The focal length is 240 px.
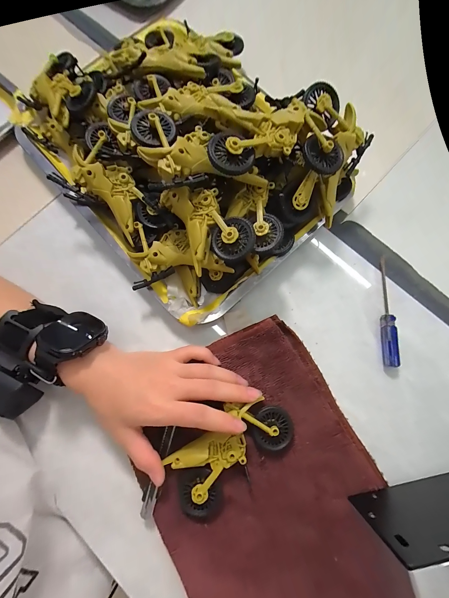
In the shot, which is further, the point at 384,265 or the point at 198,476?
the point at 384,265

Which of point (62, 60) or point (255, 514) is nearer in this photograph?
point (255, 514)

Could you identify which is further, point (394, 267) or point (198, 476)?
point (394, 267)

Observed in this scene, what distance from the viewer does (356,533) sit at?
214 millimetres

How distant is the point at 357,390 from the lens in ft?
0.821

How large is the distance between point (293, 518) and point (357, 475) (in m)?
0.070

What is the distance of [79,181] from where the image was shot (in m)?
0.234

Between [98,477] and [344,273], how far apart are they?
12.84 inches

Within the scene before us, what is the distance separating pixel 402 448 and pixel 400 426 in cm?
2.0

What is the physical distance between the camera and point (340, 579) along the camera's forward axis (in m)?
0.207

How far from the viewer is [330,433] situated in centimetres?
23.1

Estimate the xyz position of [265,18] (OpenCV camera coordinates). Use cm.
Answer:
(5.1, -34.5, 29.9)

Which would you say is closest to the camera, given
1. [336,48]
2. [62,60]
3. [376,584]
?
[376,584]

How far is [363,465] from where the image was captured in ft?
0.742

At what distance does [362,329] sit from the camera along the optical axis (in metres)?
0.265

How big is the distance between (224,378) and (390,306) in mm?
194

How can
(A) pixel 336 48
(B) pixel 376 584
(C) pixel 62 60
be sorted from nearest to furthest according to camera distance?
(B) pixel 376 584, (C) pixel 62 60, (A) pixel 336 48

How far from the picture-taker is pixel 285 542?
0.215 metres

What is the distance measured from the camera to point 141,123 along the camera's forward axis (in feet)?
0.685

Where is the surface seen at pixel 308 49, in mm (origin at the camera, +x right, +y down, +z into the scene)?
(122, -364, 354)

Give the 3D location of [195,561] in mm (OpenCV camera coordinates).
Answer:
(-25, 229, 212)

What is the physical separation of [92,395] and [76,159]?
8.53 inches

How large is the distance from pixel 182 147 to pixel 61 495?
33.4cm
